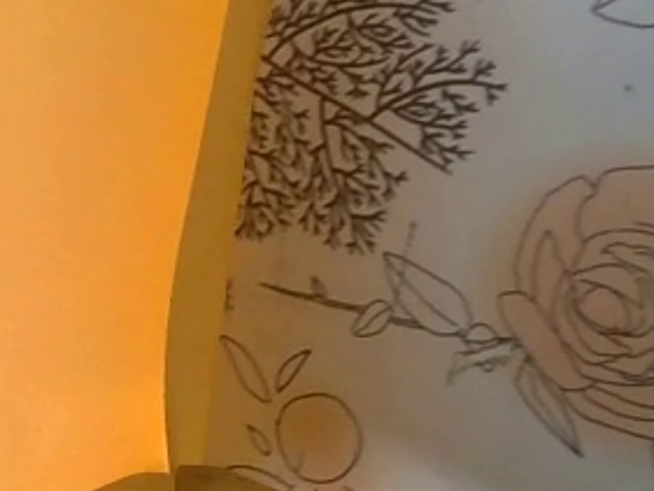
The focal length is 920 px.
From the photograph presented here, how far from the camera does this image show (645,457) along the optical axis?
9.3cm

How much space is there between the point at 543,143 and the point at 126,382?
5.5 centimetres

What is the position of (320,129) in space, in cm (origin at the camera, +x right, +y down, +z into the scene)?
(-0.1, -1.4, 11.1)

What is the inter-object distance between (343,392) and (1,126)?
53 mm

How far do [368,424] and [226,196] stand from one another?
1.25 inches

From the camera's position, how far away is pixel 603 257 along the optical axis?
0.306 feet

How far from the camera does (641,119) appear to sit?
0.295 ft

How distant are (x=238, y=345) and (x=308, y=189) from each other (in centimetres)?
2.4

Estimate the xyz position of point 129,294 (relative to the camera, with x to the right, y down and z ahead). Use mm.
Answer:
(-24, 6, 110)

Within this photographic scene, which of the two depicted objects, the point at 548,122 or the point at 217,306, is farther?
the point at 217,306

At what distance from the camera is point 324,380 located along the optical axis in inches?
4.48

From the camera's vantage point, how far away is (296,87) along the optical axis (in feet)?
0.366

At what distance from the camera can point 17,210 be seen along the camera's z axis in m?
0.112

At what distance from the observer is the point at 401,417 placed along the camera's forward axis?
108 millimetres

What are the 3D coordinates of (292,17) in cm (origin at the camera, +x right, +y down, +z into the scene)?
(-0.4, -2.8, 11.1)

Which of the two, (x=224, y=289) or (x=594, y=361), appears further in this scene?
(x=224, y=289)

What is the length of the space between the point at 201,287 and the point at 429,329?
2.8 cm

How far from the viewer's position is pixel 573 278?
3.76 inches

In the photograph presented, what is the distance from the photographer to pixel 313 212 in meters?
0.112

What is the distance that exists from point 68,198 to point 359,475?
48mm
